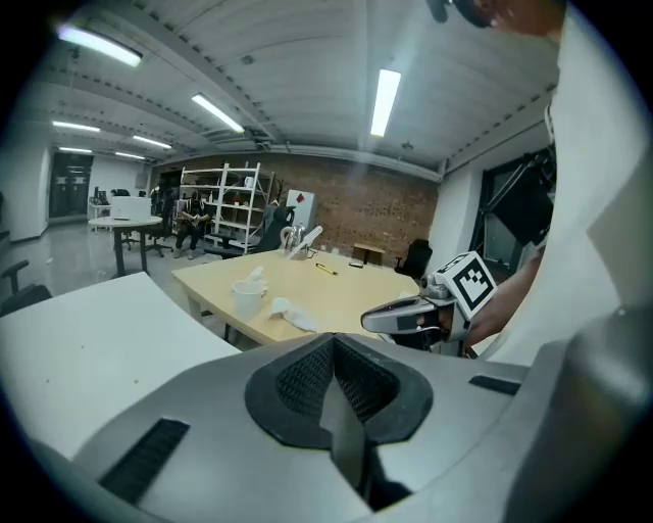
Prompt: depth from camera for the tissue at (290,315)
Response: 39.4 cm

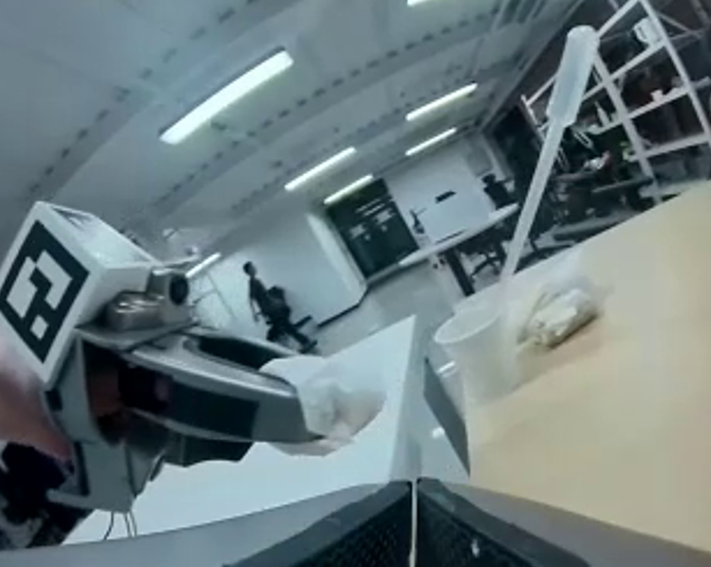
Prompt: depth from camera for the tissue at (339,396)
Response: 16.2 cm

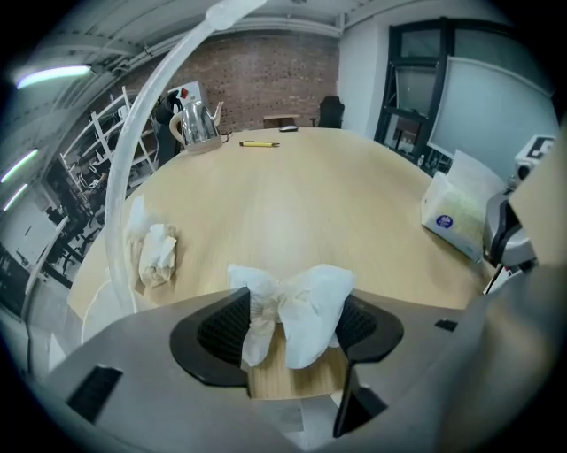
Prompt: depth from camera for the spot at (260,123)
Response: 239.8 cm

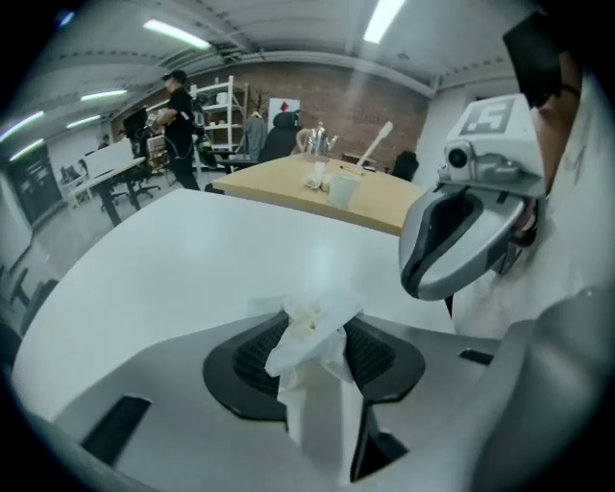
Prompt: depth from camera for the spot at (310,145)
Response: 76.2 cm

